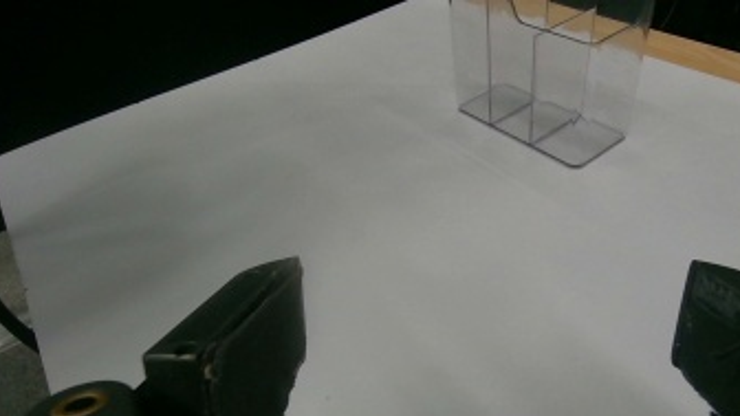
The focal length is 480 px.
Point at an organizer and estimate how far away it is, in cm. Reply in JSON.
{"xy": [547, 56], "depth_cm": 28.9}
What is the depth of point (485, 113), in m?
0.366
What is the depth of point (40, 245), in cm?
32.7
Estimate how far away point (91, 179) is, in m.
0.377
